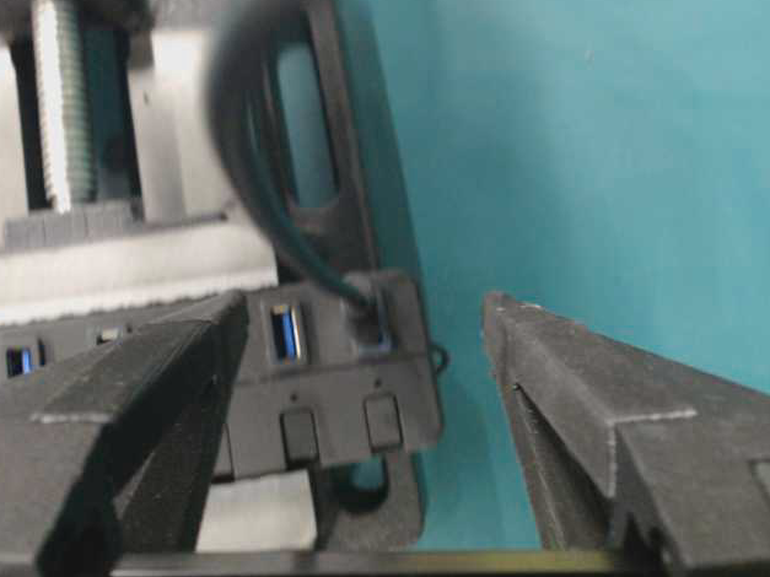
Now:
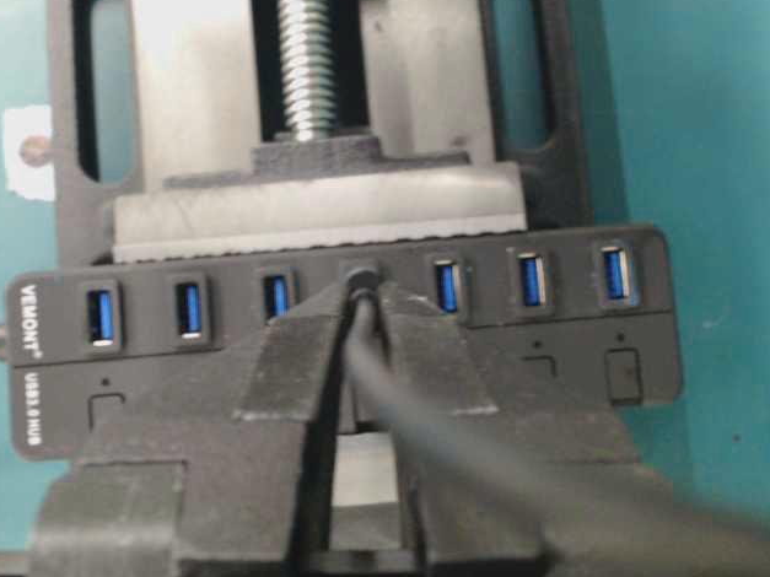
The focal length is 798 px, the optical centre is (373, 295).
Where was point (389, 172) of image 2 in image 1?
[143, 236]
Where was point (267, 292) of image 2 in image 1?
[11, 363]
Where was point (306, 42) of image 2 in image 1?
[62, 117]
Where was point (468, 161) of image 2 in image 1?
[224, 222]
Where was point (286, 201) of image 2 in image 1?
[34, 272]
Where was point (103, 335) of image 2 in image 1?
out of view
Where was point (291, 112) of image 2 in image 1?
[49, 184]
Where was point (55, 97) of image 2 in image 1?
out of view
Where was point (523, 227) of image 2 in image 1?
[275, 283]
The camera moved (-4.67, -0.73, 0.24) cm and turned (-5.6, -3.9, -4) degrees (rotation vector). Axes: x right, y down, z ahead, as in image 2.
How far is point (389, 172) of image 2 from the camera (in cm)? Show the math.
In image 1: (143, 236)
Lens distortion: small
With the camera's turn undone = (143, 236) rotated by (5.6, 3.9, 4) degrees = (206, 144)
Parallax in x = 206 - 389 = -183 px
Pixels from centre = 206 - 373 = -167 px
Depth = (focal length · move right - pixels from centre · move ahead) / parallax = (798 · (-4.67) - (-167) · 0.24) / (-183) = (-3726.66 - (-40.08)) / (-183) = -3686.58 / (-183) = 20.1 cm
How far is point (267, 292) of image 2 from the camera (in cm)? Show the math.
In image 1: (11, 363)
Lens distortion: small
With the camera's turn undone = (11, 363) rotated by (5.6, 3.9, 4) degrees = (74, 261)
Parallax in x = 74 - 267 = -193 px
Pixels from centre = 74 - 373 = -299 px
Depth = (focal length · move right - pixels from centre · move ahead) / parallax = (798 · (-4.67) - (-299) · 0.24) / (-193) = (-3726.66 - (-71.76)) / (-193) = -3654.9 / (-193) = 18.9 cm
